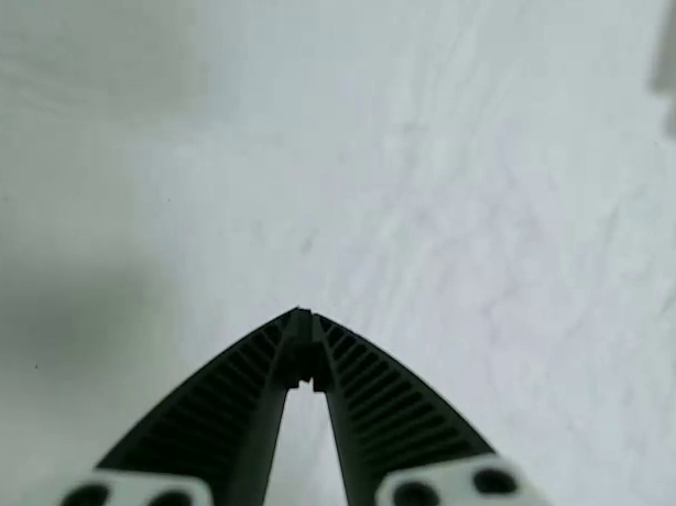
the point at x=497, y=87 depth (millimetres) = 164
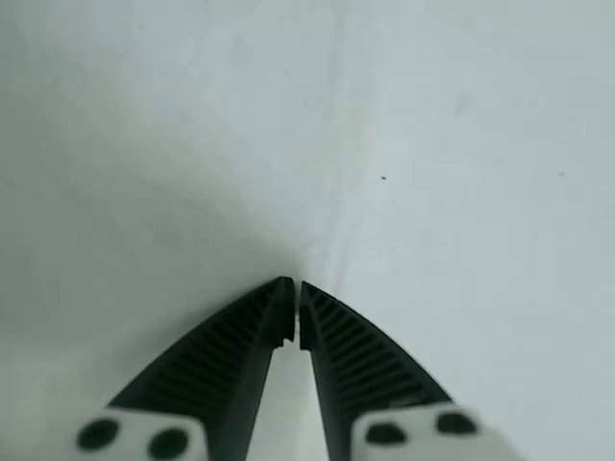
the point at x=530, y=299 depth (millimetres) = 137
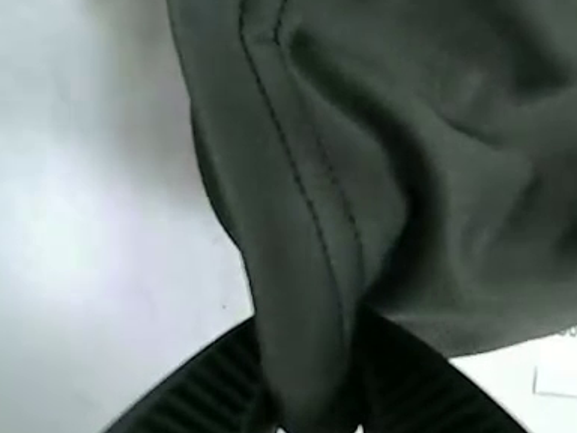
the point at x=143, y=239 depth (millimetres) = 169
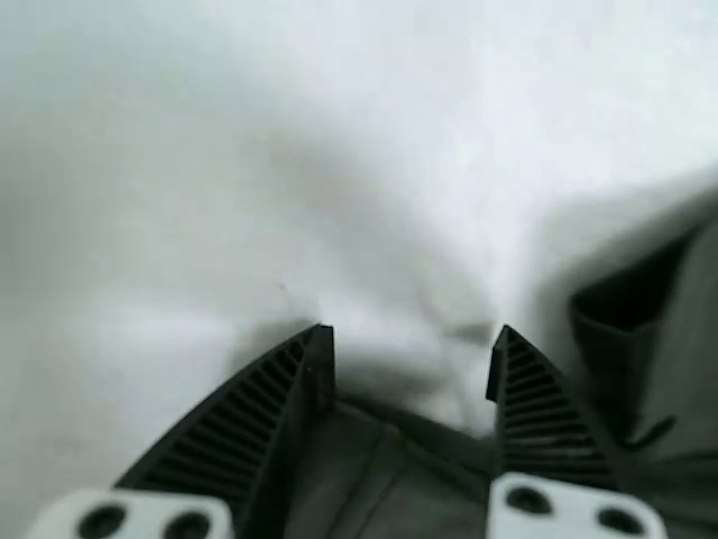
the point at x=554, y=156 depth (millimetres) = 105
